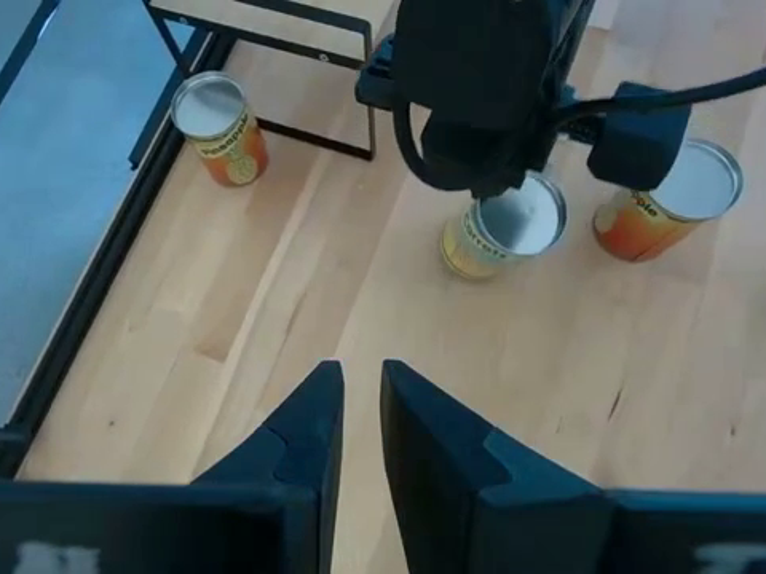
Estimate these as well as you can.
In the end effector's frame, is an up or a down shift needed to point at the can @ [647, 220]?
Down.
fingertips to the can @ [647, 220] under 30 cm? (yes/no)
No.
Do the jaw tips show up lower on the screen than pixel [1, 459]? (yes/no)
No.
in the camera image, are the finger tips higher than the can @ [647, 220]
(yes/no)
No.
